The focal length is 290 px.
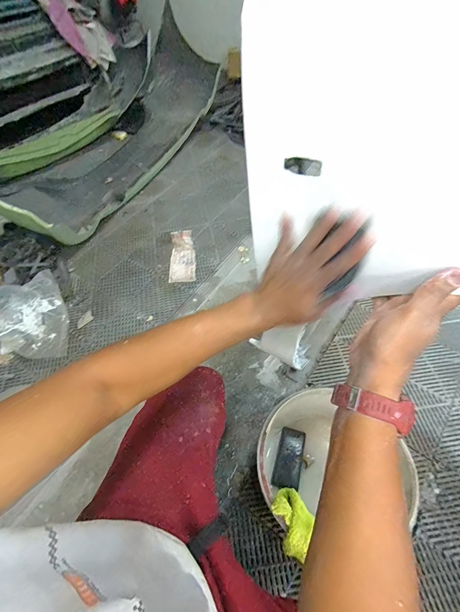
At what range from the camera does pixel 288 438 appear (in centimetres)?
76.1

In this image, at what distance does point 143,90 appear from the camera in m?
1.900

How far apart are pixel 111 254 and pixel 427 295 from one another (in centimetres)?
132.7

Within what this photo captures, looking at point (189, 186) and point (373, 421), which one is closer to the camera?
point (373, 421)

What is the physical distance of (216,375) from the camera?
670 mm

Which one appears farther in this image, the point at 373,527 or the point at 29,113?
the point at 29,113

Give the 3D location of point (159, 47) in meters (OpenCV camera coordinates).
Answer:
(-0.452, -1.657, 1.847)

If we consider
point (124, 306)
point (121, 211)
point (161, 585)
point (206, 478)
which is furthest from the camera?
point (121, 211)

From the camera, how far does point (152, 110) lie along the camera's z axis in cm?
193.6

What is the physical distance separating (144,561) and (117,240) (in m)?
1.304

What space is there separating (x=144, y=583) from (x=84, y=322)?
95.0 cm

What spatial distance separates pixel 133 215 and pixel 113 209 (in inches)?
4.14

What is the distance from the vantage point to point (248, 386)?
98.5 centimetres

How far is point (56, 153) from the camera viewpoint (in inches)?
69.42

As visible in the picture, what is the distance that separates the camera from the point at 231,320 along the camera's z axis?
39.4 centimetres

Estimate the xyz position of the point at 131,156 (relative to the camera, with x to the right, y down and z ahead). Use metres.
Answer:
(-0.604, -0.912, 1.761)

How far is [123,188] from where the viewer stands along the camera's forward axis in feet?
5.107

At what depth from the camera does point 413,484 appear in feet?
1.767

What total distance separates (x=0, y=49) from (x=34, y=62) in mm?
159

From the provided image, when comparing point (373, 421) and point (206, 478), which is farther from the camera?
point (206, 478)

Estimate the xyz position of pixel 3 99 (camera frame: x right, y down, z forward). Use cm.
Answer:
(-131.4, -119.9, 167.5)

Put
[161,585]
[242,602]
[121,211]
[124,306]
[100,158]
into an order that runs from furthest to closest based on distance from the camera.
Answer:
[100,158] → [121,211] → [124,306] → [242,602] → [161,585]

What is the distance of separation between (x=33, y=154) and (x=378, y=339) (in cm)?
208.5
